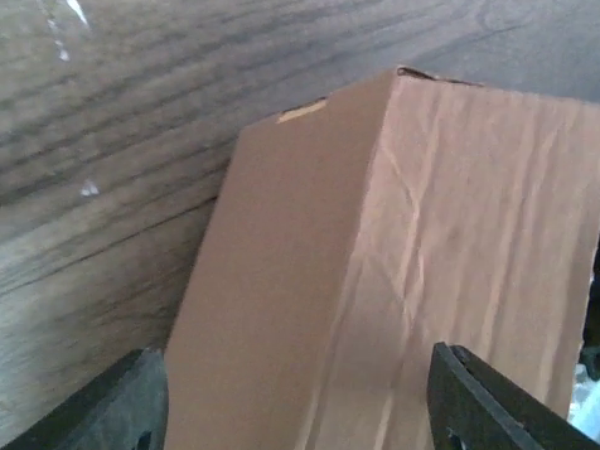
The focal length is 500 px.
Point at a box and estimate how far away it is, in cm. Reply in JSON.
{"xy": [397, 216], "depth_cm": 11.7}
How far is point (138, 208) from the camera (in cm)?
18.5
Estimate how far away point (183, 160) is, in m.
0.196
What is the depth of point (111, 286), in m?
0.180
